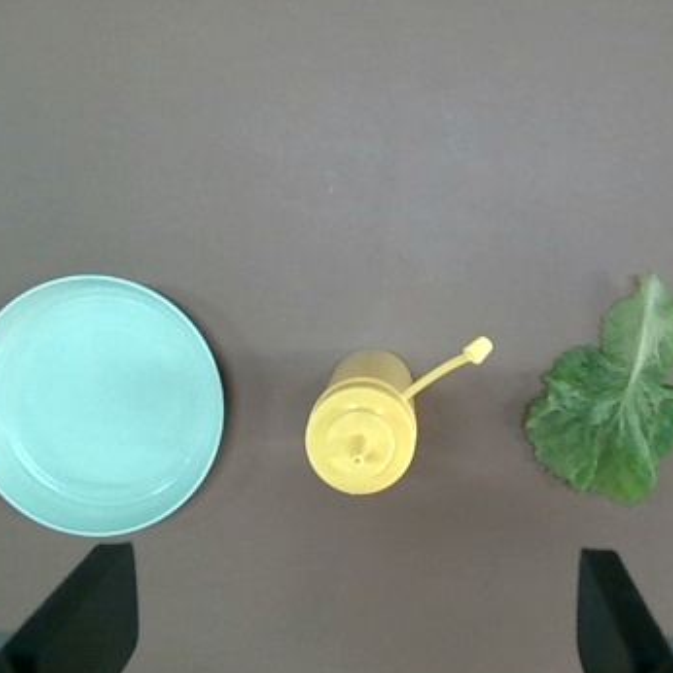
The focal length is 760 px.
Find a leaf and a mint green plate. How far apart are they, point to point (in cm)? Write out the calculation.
Leaf: at (607, 417), depth: about 56.4 cm
Mint green plate: at (92, 378), depth: about 57.9 cm
Difference in the image plane: about 39.4 cm
Depth difference = 57.9 - 56.4 = 1.5 cm
Distance = sqrt(difference in the image plane^2 + depth difference^2) = sqrt(39.4^2 + 1.5^2) = 39.4 cm
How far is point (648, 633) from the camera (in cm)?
11.7
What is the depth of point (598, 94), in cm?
56.7
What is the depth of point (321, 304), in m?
0.58
